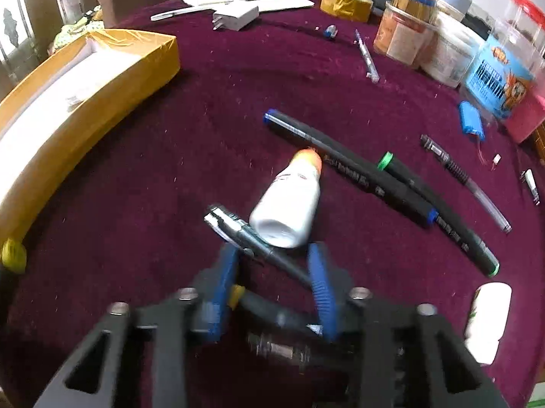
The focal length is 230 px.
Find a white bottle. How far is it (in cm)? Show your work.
Pixel: (282, 217)
Opposite edges: (271, 183), (314, 212)
Size in pixels = √((314 - 271)² + (212 - 183)²) = 52 px
Real size ≈ 2.8 cm
Depth = focal length × real size / size in pixels = 230 × 2.8 / 52 = 12.4 cm
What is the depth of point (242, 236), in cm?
12.6
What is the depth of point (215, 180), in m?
0.15
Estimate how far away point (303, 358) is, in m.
0.10
